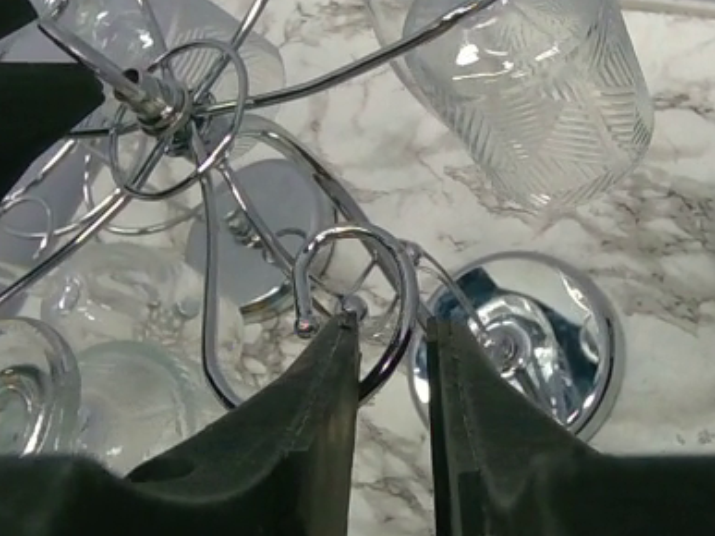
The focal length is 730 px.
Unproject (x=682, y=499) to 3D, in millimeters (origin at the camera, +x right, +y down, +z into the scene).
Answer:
(14, 10, 31)

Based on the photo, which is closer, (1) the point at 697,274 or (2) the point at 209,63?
(2) the point at 209,63

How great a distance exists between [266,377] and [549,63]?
17.22 inches

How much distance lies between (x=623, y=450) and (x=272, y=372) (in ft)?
0.916

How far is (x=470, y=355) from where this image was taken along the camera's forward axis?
0.115 m

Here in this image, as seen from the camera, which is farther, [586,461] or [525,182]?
[525,182]

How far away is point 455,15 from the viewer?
0.176 m

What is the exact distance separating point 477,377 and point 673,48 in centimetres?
48.9

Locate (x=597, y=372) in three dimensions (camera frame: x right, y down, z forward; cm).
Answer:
(14.9, 6.5, 43.8)

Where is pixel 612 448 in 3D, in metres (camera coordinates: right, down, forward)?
(0.156, 0.111, 0.435)

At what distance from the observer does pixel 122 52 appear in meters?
0.266

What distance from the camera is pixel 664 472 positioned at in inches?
1.25

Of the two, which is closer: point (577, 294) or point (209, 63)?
point (209, 63)

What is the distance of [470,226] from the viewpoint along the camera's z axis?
541 millimetres

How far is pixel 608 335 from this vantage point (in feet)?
1.461

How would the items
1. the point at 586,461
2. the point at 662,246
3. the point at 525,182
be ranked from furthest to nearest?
the point at 662,246 > the point at 525,182 > the point at 586,461

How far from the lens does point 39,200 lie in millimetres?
770

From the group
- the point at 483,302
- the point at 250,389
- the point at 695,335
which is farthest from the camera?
the point at 250,389

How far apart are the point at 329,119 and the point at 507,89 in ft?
1.538

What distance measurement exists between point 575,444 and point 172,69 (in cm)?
19.9

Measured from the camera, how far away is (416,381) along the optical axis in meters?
0.518

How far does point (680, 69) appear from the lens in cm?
49.6

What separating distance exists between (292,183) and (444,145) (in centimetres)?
14.0
